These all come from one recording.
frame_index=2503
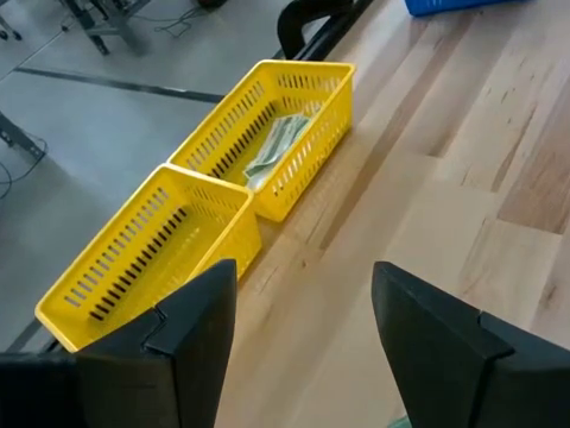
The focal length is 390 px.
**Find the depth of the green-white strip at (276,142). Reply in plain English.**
That's 0.372 meters.

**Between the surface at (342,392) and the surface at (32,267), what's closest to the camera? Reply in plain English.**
That would be the surface at (342,392).

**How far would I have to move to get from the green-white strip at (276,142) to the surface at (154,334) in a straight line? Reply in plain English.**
About 0.322 meters.

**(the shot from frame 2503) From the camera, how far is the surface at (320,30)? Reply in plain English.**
About 0.468 meters.

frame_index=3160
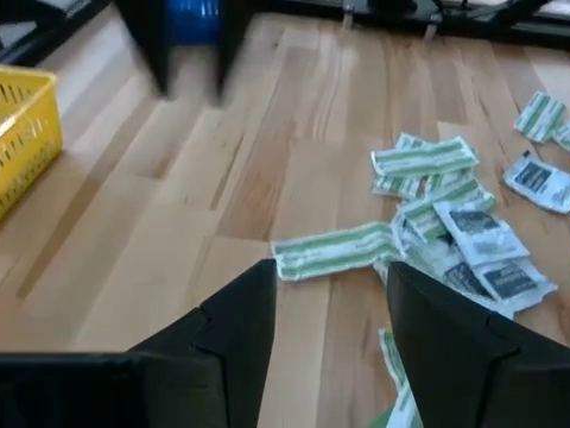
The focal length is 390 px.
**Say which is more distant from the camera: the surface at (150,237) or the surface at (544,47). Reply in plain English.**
The surface at (544,47).

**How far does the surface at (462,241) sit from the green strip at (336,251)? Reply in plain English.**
0.088 meters or so.

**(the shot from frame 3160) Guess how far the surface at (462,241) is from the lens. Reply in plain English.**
I'd estimate 0.260 meters.

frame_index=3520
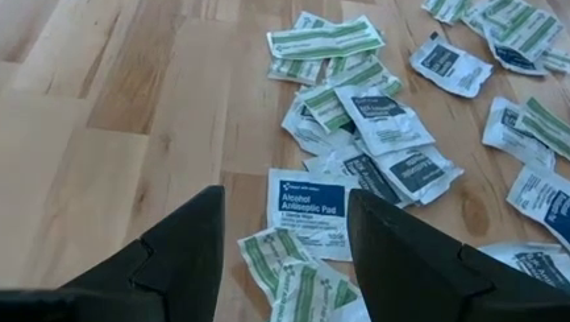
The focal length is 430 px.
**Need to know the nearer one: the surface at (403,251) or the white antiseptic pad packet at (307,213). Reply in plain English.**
The surface at (403,251), it seems.

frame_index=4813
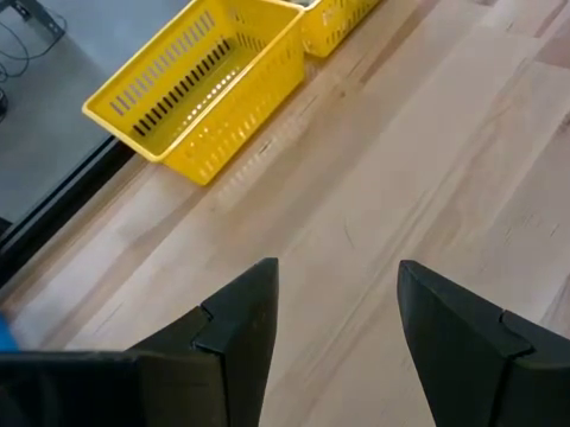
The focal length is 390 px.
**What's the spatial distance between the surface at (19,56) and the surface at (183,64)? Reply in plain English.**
Roughly 2.746 meters.

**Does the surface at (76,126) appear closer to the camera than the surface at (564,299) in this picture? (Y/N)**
N

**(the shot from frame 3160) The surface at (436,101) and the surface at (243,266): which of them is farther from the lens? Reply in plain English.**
The surface at (436,101), I'd say.

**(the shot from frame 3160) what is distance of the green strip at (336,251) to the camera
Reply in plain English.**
I'd estimate 0.261 meters.

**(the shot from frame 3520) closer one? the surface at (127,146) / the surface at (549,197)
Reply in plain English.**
Going with the surface at (127,146).

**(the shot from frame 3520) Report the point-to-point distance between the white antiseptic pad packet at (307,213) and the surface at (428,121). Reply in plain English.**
Estimated: 0.123 meters.

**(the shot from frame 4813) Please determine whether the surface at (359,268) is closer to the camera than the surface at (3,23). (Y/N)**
Y

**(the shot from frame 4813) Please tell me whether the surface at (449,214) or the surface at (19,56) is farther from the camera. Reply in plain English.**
The surface at (19,56) is the farther one.

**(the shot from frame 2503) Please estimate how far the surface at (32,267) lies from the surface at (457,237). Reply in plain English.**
About 2.059 meters apart.

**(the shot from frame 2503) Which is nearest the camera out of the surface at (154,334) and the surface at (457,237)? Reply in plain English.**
The surface at (154,334) is nearer.

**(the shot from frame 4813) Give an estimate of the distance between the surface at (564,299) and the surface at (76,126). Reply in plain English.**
Best guess: 2.149 meters.

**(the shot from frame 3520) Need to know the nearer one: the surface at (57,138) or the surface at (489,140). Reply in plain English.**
The surface at (57,138) is closer.

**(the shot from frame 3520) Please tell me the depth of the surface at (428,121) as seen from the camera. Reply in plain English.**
0.303 meters or so.

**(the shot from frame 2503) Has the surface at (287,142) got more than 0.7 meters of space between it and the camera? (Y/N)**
N

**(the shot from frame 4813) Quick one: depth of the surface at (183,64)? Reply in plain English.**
It's 0.337 meters away.

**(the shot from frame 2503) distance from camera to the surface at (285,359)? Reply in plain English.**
Roughly 0.248 meters.

